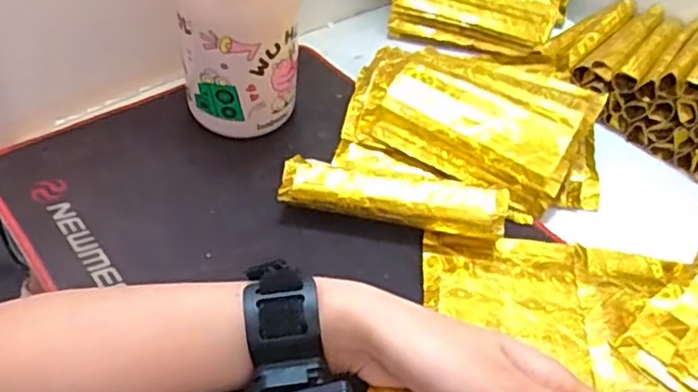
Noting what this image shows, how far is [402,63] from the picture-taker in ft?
1.61

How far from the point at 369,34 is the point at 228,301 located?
1.240ft

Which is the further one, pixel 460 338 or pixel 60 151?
pixel 60 151

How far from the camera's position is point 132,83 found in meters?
0.52

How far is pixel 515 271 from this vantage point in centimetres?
41.8

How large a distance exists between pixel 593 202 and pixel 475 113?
4.44 inches

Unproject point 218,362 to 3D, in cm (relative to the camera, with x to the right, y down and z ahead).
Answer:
(-6.5, 8.3, 31.3)

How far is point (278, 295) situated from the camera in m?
0.31

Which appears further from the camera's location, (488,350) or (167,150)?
(167,150)

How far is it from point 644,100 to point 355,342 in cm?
34.9

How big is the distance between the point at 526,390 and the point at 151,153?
0.32m

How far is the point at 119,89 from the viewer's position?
1.674 ft

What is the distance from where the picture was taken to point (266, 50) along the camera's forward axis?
427mm

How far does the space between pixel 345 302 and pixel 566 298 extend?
0.560ft

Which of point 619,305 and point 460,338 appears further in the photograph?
point 619,305

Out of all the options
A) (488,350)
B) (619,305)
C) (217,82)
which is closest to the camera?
(488,350)

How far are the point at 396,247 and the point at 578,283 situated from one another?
121 millimetres

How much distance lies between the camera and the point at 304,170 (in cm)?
43.1

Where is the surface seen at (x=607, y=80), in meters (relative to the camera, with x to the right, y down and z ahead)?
(0.220, -0.098, 0.534)

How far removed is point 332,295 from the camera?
311mm

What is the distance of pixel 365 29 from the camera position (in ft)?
2.04

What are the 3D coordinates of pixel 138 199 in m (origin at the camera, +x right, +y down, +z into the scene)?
(-0.148, 0.003, 0.442)

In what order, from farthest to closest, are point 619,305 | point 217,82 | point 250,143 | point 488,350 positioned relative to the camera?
1. point 250,143
2. point 217,82
3. point 619,305
4. point 488,350
